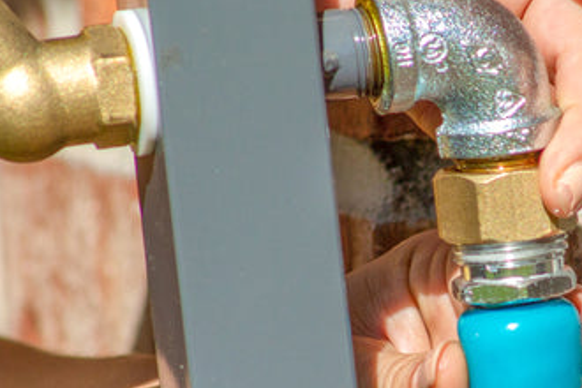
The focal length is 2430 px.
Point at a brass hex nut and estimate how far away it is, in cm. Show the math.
Position in the image: (491, 207)
Endpoints: (434, 201), (547, 212)
Size in the image = √((547 - 434)² + (212 - 201)²) = 114 px
Real size ≈ 3.1 cm
Depth = focal length × real size / size in the image = 2430 × 3.1 / 114 = 66.1 cm
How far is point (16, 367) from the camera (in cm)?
89.3
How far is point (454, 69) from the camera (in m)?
0.646
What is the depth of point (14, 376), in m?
0.886
